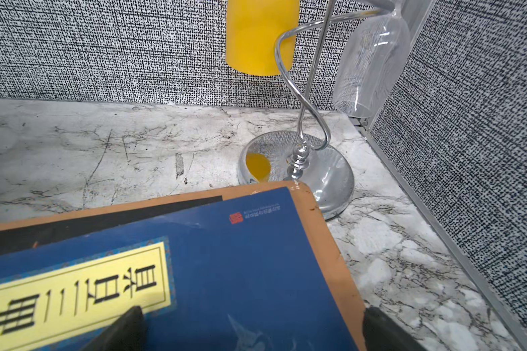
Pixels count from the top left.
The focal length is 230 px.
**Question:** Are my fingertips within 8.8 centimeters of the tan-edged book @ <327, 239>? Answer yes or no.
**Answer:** yes

